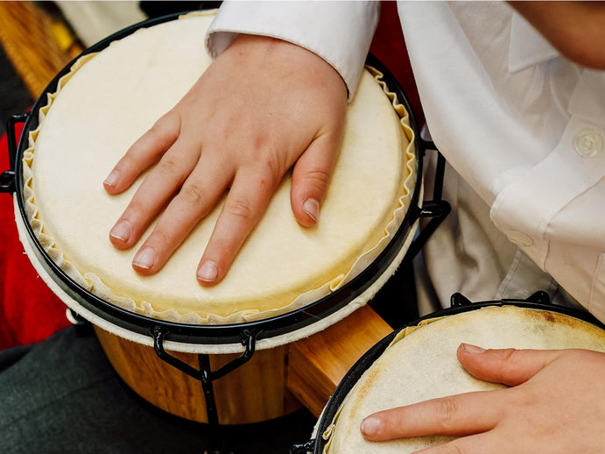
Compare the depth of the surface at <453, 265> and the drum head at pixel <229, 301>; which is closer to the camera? drum head at pixel <229, 301>
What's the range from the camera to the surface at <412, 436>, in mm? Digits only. 522
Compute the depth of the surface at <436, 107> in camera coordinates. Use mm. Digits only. 579
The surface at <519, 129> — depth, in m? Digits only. 0.556
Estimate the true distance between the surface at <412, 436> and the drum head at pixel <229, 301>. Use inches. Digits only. 4.2
